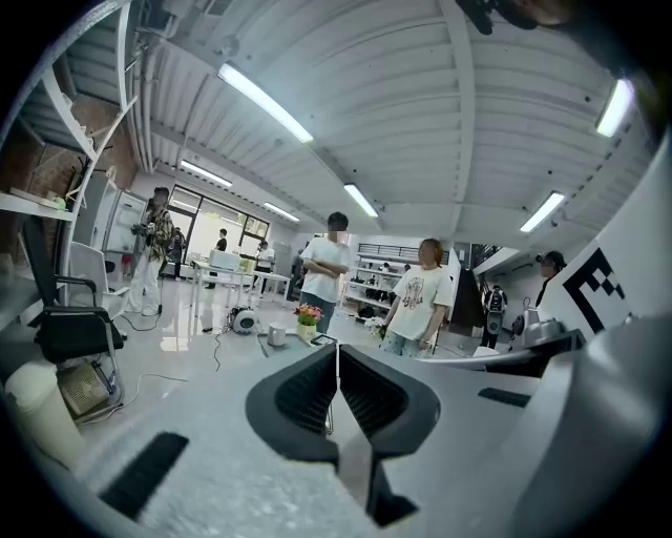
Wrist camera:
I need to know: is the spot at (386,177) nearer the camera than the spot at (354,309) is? yes
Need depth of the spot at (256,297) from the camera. 3.86 meters
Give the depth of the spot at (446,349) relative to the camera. 2.83 meters
